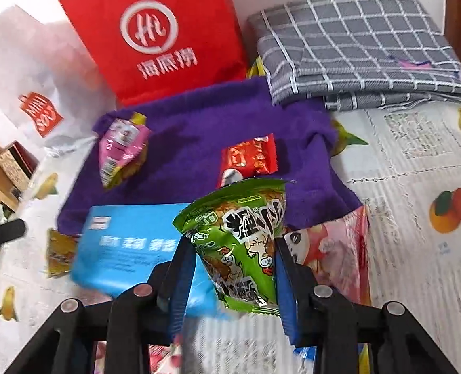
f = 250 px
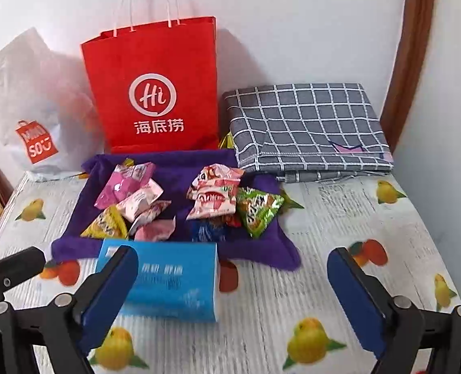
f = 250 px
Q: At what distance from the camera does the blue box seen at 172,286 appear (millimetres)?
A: 257
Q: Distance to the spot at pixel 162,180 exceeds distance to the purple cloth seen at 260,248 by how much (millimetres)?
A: 129
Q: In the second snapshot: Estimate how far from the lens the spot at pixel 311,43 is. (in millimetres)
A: 459
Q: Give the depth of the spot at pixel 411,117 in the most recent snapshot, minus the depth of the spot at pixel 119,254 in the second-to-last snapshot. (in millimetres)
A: 319
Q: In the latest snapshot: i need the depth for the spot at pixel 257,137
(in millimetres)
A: 445
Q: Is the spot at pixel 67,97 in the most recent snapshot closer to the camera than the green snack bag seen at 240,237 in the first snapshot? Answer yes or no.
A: No.
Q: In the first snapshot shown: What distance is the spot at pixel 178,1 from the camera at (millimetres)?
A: 250
